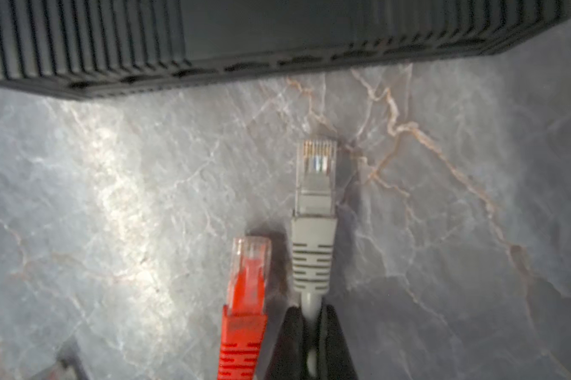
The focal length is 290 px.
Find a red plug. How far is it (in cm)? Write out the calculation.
Position in the image: (244, 317)
Opposite edges: (222, 329), (263, 332)
Size in the image = sqrt((263 - 222)^2 + (332 - 329)^2) = 41 px
True size: about 1.3 cm
Distance = focal length * true size / size in the image = 290 * 1.3 / 41 = 9.2 cm
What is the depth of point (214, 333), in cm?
10.0
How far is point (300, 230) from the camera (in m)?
0.084
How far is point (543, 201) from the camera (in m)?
0.095
